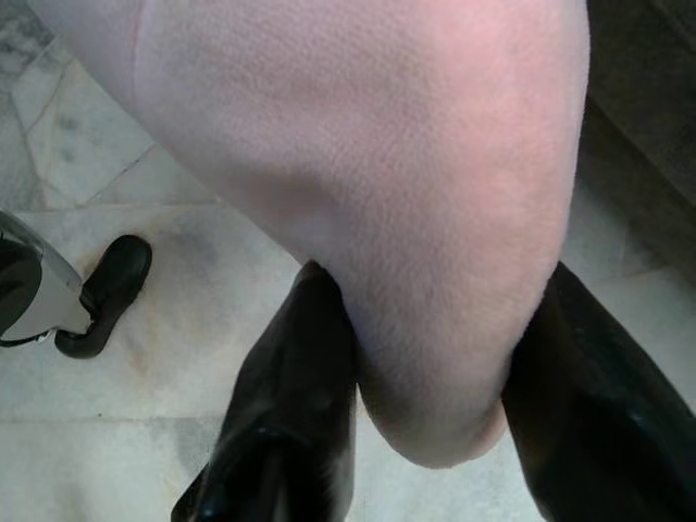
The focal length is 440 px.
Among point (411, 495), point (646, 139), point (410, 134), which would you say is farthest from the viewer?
point (411, 495)

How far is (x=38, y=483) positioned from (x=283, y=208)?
79.1 cm

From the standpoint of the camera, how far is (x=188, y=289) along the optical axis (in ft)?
2.08

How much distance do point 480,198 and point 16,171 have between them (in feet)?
2.66

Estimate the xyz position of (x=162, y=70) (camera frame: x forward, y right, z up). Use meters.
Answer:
(0.067, -0.028, 0.028)

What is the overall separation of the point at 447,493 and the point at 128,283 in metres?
0.53

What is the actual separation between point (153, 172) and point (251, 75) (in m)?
0.65

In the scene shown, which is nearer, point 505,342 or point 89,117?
point 505,342

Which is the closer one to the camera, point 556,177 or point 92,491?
point 556,177

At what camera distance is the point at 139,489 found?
625 millimetres

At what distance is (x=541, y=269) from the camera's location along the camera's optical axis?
0.06 metres

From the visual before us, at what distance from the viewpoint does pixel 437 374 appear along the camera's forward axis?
0.210 feet

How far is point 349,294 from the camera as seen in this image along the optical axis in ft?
0.21

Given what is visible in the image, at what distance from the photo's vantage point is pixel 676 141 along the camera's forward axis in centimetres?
41.2

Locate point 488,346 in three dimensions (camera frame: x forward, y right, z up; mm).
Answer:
(62, 20, -13)

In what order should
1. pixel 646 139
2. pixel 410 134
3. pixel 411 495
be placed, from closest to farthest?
pixel 410 134, pixel 646 139, pixel 411 495

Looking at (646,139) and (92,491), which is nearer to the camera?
(646,139)

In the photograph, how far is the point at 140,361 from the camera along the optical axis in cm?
63.0

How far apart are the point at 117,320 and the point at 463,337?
68.1 cm

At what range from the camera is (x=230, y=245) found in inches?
24.93

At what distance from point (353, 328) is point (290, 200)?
0.02 metres

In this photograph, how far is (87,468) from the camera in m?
0.63

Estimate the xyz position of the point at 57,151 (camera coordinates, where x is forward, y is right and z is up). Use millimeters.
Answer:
(664, -437, 148)
